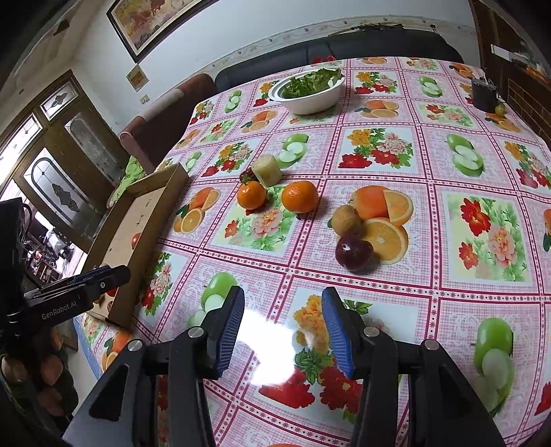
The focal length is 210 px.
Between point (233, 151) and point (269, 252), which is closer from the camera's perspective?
point (269, 252)

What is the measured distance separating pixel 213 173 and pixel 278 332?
0.295 meters

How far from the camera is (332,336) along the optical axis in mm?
85

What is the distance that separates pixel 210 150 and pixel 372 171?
0.338 meters

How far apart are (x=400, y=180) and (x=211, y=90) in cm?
198.6

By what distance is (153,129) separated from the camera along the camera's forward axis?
4.028ft

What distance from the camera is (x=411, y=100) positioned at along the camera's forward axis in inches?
11.43

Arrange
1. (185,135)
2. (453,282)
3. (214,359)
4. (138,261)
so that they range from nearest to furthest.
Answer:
(214,359)
(453,282)
(138,261)
(185,135)

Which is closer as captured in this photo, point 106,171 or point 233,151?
point 233,151

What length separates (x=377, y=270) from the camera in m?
0.154

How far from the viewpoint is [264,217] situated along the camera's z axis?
0.241 metres

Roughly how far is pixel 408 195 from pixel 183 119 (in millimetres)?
1713

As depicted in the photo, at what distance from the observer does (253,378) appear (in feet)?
0.432

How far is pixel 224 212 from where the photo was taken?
275mm

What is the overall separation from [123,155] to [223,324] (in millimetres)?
3754

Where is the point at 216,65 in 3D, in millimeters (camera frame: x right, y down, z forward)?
(-549, -1458, 1512)

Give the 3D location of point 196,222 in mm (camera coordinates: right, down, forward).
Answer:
(-112, -3, 287)

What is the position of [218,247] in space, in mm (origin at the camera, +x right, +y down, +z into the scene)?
(-66, 27, 239)

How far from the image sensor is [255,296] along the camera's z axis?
0.181 m

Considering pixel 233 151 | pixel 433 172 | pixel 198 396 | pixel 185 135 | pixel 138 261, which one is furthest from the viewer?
pixel 185 135

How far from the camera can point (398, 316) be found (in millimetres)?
124

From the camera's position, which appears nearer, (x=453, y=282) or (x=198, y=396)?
(x=198, y=396)

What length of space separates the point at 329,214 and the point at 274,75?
491mm
